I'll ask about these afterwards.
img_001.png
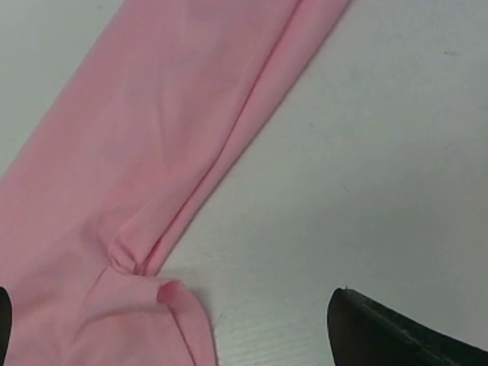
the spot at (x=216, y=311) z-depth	36.0 cm
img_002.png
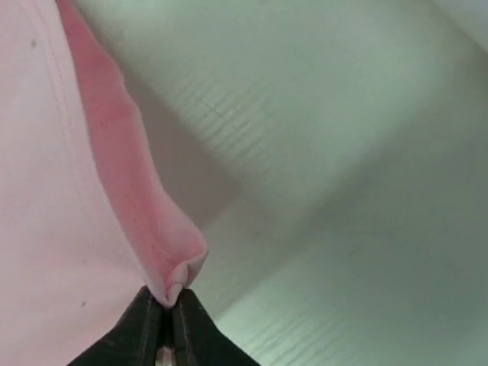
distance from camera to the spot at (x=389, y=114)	21.4 cm
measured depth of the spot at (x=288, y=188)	21.9 cm
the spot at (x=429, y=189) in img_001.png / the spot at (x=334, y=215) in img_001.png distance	6.3 cm
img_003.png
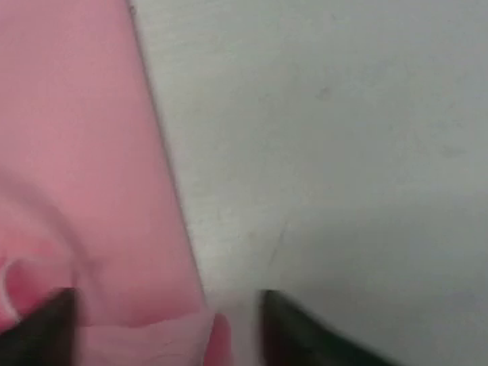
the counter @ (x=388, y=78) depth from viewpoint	20.4 cm
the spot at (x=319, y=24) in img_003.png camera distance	20.8 cm
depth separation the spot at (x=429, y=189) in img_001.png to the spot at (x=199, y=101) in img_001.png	5.8 cm
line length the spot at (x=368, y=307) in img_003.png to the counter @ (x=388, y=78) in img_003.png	8.2 cm
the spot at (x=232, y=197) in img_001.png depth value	39.2 cm
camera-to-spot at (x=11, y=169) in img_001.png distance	43.4 cm
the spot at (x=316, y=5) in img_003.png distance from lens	20.9 cm
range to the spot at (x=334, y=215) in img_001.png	37.4 cm
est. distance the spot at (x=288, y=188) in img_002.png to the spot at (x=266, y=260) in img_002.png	3.1 cm
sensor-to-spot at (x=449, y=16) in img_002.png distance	20.7 cm
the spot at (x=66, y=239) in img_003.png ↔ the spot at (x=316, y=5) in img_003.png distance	12.9 cm
